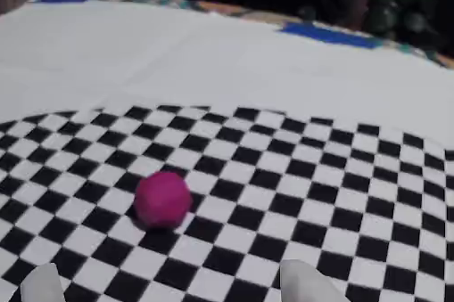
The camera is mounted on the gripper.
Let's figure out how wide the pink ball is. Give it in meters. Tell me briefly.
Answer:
Approximately 0.034 m.
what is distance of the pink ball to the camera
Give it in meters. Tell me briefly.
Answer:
Roughly 0.272 m from the viewpoint.
